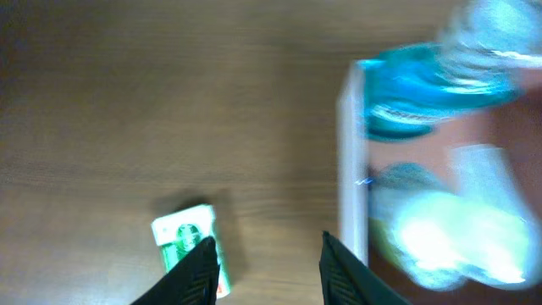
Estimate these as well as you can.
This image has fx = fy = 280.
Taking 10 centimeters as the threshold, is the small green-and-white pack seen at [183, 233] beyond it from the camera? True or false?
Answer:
true
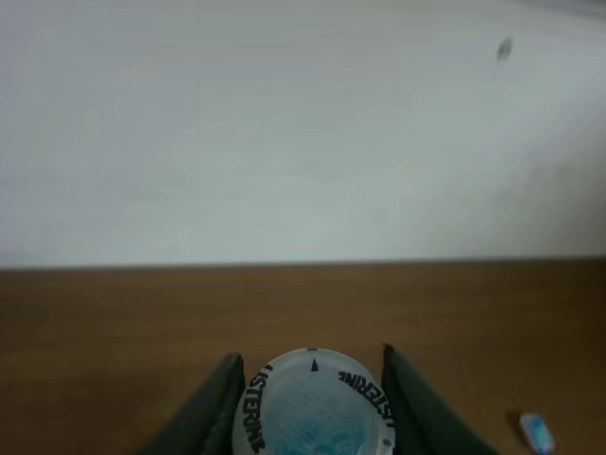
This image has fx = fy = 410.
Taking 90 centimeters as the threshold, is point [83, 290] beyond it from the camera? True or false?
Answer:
false
